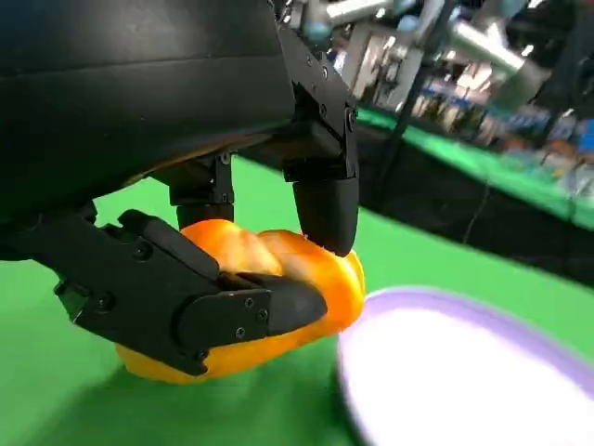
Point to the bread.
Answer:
(338, 290)

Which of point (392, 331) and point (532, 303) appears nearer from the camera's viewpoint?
point (392, 331)

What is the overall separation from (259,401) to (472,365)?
151 mm

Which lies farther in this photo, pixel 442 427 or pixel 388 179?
pixel 388 179

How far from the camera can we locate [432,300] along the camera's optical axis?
27.4cm

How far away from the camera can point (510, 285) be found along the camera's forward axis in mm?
425

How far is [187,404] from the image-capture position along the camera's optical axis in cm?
16.3

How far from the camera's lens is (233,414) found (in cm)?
16.5

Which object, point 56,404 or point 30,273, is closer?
point 56,404

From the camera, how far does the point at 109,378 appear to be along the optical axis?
0.541 feet

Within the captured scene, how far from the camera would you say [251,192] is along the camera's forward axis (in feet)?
1.570

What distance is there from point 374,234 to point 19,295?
36.0 cm

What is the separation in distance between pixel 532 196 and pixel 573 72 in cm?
190.1

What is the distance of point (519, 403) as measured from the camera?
0.222 meters

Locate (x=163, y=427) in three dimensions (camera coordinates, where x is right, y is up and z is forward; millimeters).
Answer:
(-57, -85, 150)

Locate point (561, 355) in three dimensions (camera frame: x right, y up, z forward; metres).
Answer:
(0.182, -0.092, 0.254)

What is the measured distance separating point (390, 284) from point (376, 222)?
0.601 feet

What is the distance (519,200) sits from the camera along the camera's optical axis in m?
0.830
